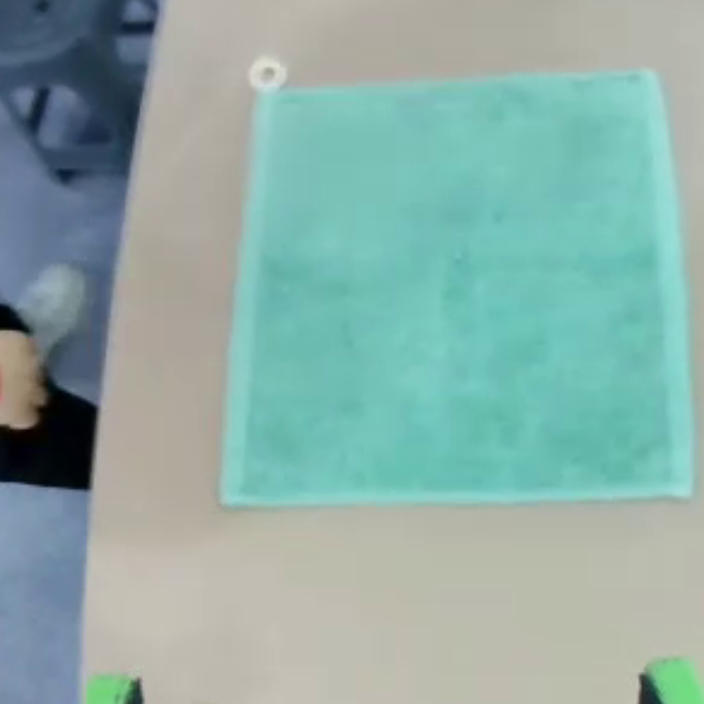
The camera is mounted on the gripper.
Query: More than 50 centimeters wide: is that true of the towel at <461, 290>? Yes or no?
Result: no
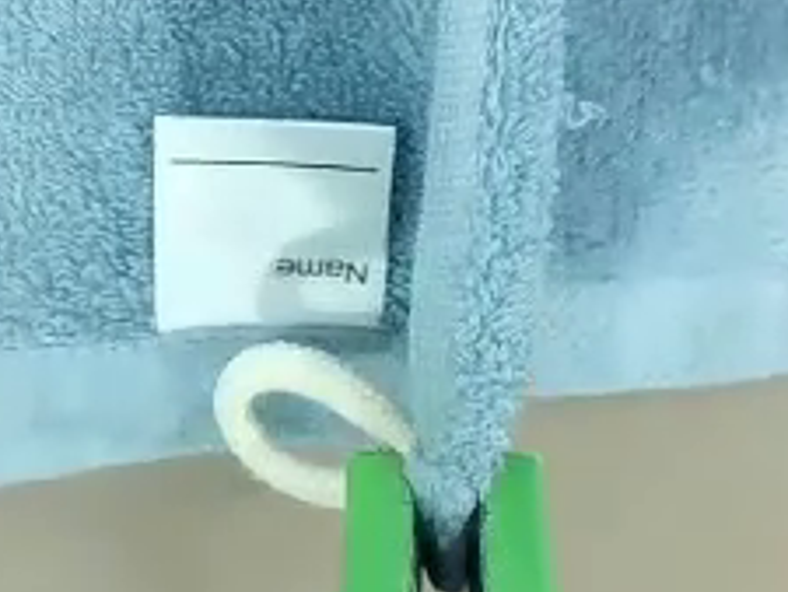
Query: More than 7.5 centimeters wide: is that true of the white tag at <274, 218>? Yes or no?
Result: no
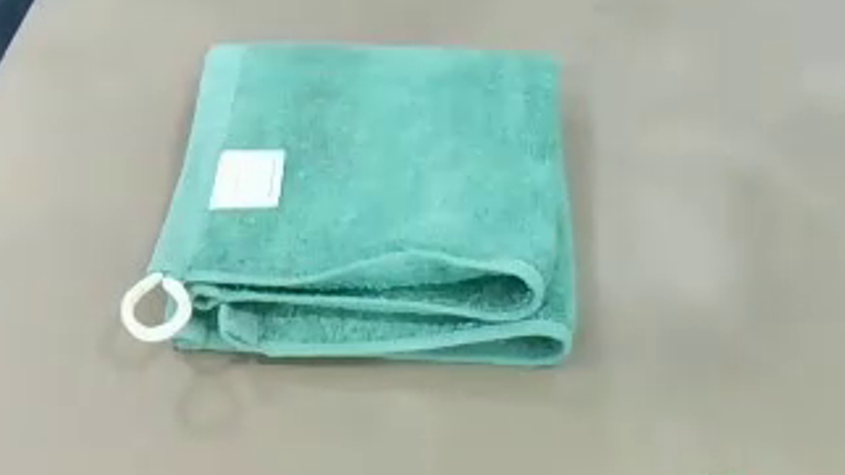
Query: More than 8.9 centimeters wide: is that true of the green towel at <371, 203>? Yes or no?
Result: yes
